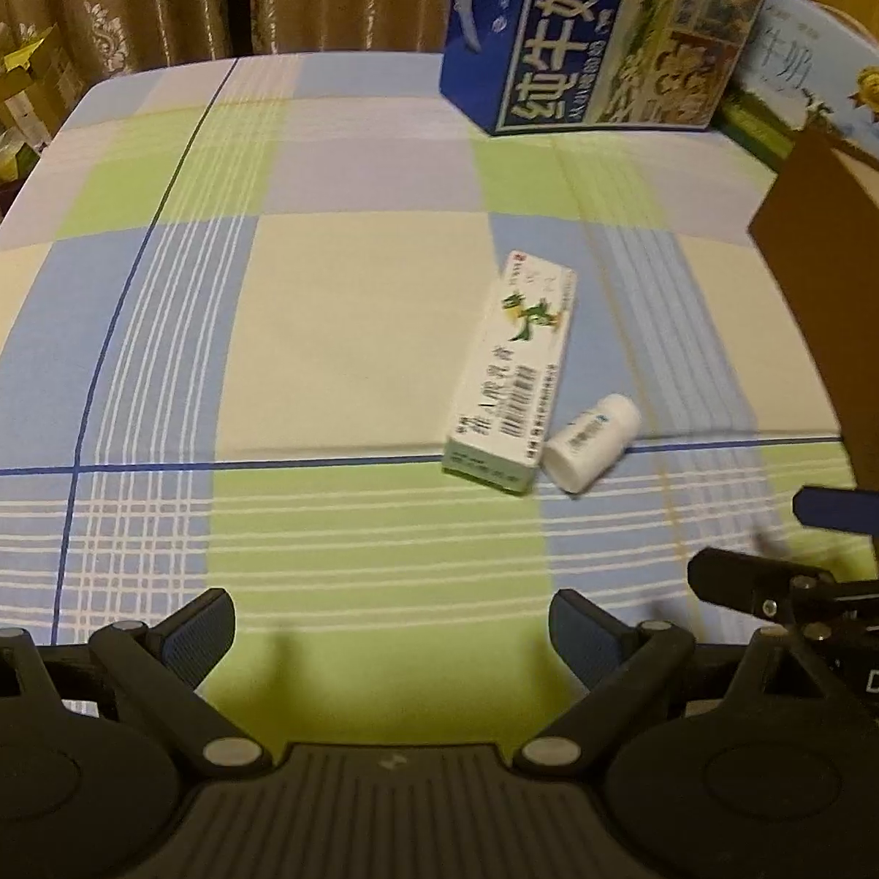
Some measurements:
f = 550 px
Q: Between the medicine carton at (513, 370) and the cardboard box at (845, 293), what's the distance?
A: 254 mm.
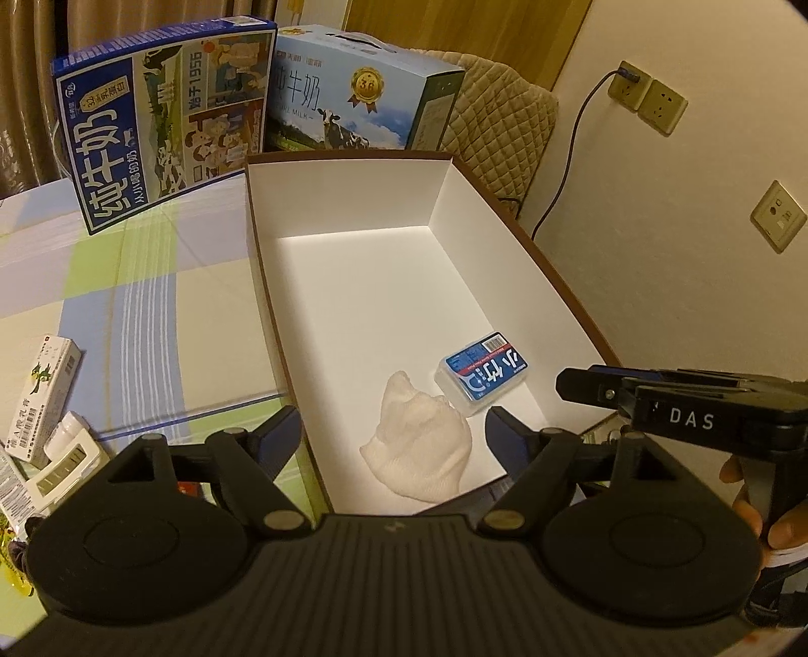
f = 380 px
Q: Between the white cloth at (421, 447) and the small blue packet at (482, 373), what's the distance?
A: 102 mm.
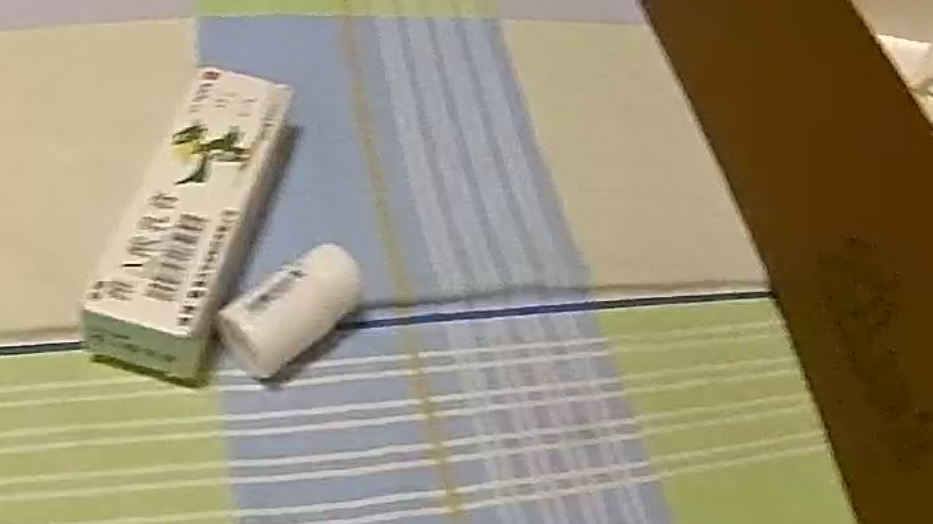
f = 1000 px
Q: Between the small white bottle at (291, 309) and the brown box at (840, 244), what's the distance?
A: 207 mm.
